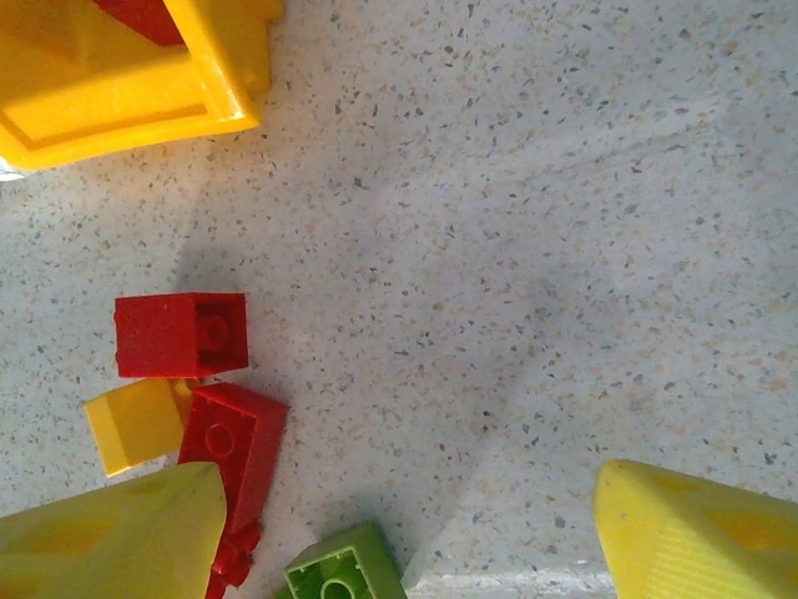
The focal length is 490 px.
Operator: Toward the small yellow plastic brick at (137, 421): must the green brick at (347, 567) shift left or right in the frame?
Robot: left
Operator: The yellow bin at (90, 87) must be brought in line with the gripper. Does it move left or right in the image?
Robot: right
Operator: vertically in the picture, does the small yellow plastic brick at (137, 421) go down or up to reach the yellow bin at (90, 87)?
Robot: up
